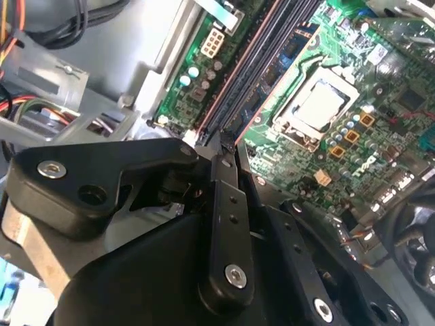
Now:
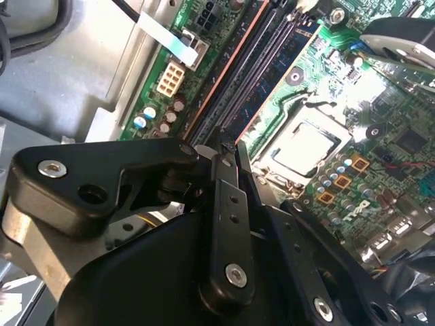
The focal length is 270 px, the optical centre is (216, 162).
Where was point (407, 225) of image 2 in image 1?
[409, 179]
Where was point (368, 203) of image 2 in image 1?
[374, 159]
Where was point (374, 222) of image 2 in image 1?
[380, 178]
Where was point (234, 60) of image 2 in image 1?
[263, 27]
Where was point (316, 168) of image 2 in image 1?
[329, 123]
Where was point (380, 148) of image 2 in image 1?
[384, 106]
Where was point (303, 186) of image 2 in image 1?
[318, 141]
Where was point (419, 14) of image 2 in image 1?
out of view
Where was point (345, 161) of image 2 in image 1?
[354, 117]
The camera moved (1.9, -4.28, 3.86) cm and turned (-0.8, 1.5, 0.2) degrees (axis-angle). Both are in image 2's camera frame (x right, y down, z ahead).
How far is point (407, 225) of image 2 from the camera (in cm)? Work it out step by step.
Match in image 1: (409, 179)
Lens distortion: small
With the camera's turn undone = (409, 179) rotated by (0.8, -1.5, -0.2) degrees = (398, 174)
Parallax in y = 174 − 225 = -51 px
Pixels from centre = 174 − 162 = 12 px
Depth = (focal length × move down − pixels from centre × move ahead) / parallax = (270 × (-4.28) − 12 × 3.86) / (-51) = (-1155.6 − 46.32) / (-51) = -1201.92 / (-51) = 23.6 cm
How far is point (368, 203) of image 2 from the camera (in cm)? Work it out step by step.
Match in image 1: (374, 159)
Lens distortion: small
With the camera's turn undone = (374, 159) rotated by (0.8, -1.5, -0.2) degrees = (365, 155)
Parallax in y = 155 − 203 = -48 px
Pixels from centre = 155 − 162 = -7 px
Depth = (focal length × move down − pixels from centre × move ahead) / parallax = (270 × (-4.28) − (-7) × 3.86) / (-48) = (-1155.6 − (-27.02)) / (-48) = -1128.58 / (-48) = 23.5 cm
